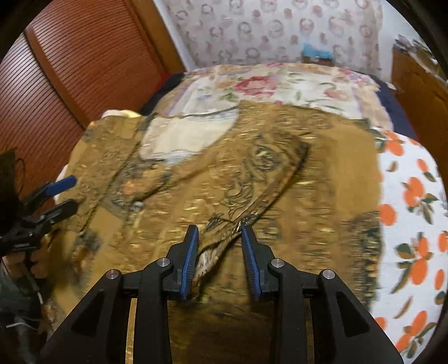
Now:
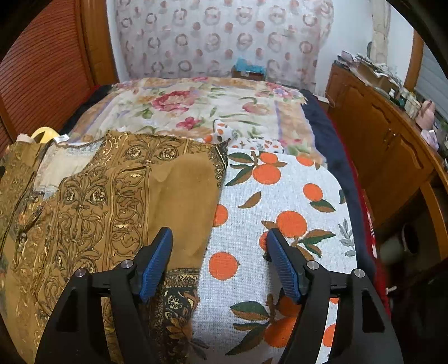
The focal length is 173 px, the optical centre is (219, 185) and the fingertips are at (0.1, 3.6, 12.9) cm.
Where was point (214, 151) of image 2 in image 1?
[362, 124]
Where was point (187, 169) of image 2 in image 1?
[354, 136]
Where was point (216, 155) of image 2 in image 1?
[366, 128]
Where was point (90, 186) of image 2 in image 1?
[249, 146]
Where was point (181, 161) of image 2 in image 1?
[342, 129]
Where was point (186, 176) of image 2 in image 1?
[356, 141]
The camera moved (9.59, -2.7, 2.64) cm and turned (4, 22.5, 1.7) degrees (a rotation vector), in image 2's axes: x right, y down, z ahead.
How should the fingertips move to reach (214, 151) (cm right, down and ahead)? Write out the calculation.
In image 1: (362, 124)
Lens distortion: too large to triangulate
Depth ≈ 16.5 cm
Right of the camera ≈ -0.5 cm
Down from the camera ≈ -3.4 cm
Offset = (right, down, depth) - fingertips = (-0.5, -3.4, 16.5) - (0.1, 3.6, 12.9) = (-0.6, -7.0, 3.6) cm
Between the fingers? no
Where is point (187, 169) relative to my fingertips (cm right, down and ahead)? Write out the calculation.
In image 1: (354, 136)
Lens distortion: too large to triangulate
Depth ≈ 15.0 cm
Right of the camera = (x - centre x) · depth / focal length = (187 - 219) · 15.0 / 173 = -2.8 cm
Down from the camera = (y - centre y) · depth / focal length = (169 - 185) · 15.0 / 173 = -1.4 cm
Offset = (right, down, depth) - fingertips = (-2.8, -1.4, 15.0) - (0.1, 3.6, 12.9) = (-2.9, -5.0, 2.1) cm
Between the fingers? no
